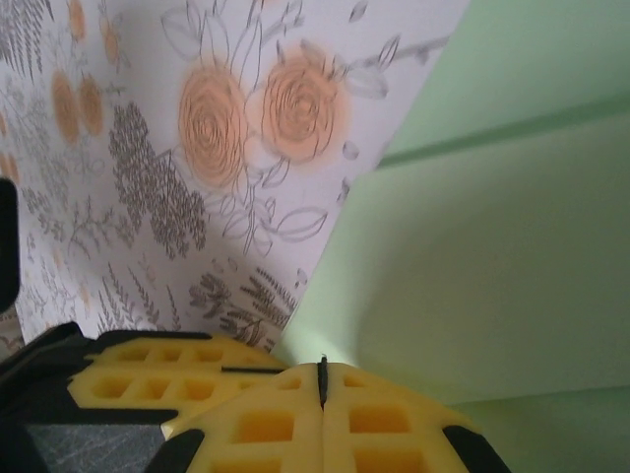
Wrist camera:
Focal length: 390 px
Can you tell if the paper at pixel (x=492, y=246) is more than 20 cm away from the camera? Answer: No.
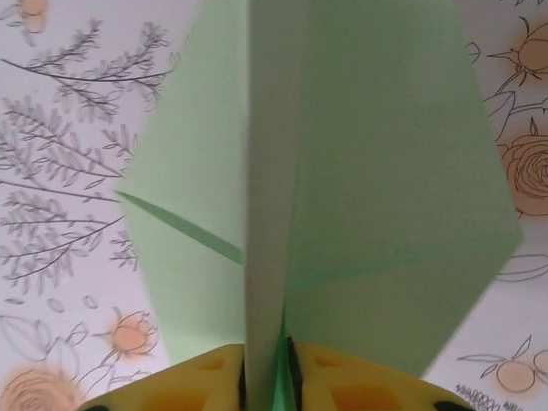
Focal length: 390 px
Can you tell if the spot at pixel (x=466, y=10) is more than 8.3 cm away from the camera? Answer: Yes.
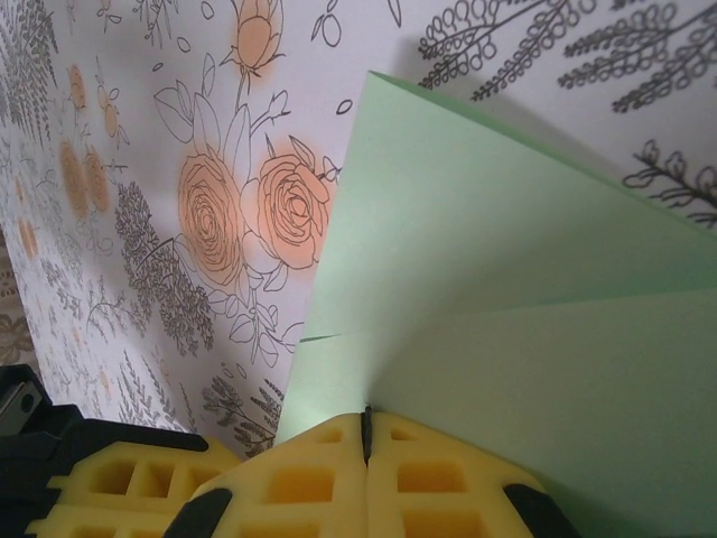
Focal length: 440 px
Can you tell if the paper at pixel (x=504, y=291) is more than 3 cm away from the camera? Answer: Yes.
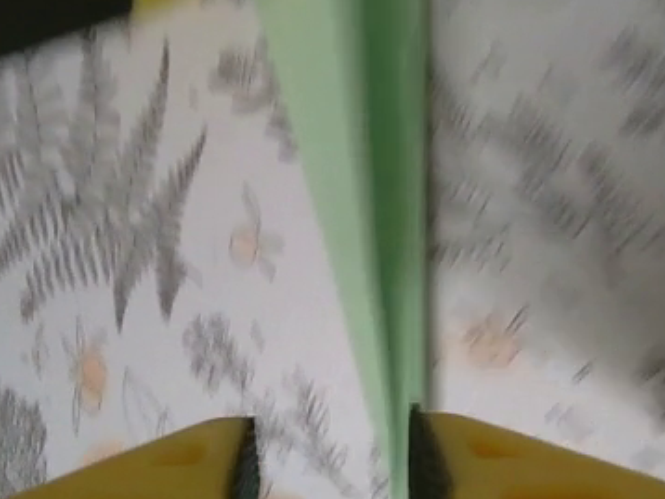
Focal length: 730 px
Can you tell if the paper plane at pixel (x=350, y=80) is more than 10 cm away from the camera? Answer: Yes.
